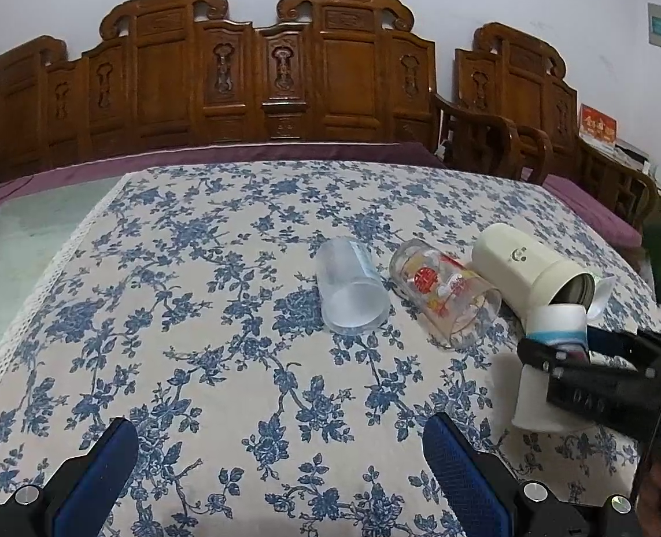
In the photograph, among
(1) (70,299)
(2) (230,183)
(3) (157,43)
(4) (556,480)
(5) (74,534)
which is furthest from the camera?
(3) (157,43)

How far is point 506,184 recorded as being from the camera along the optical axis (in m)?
0.748

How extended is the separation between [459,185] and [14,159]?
1.731 m

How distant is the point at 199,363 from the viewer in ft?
0.870

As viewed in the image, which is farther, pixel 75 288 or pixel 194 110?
pixel 194 110

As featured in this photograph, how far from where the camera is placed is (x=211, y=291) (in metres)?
0.343

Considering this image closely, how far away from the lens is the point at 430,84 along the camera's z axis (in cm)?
126.4

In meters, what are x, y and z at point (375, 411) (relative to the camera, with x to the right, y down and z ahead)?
(0.035, 0.104, 0.246)

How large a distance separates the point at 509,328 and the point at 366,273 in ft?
0.569

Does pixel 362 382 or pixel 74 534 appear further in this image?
pixel 362 382

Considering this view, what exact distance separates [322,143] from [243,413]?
1148mm

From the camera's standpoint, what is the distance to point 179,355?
0.270 meters

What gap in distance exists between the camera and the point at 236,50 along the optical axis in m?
1.128

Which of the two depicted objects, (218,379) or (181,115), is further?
(181,115)

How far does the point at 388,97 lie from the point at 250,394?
4.295 feet

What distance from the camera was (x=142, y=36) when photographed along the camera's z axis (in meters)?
1.030

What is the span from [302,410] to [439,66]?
4.909ft

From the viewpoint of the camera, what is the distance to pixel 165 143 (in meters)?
1.206

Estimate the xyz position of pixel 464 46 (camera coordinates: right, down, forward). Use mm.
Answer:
(602, -965, 1238)

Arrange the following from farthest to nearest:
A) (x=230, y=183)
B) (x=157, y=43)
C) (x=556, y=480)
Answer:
(x=157, y=43), (x=230, y=183), (x=556, y=480)

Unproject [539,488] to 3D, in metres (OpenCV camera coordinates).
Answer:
(0.055, 0.051, 0.065)

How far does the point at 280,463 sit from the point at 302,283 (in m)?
0.195

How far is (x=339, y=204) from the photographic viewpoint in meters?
0.535
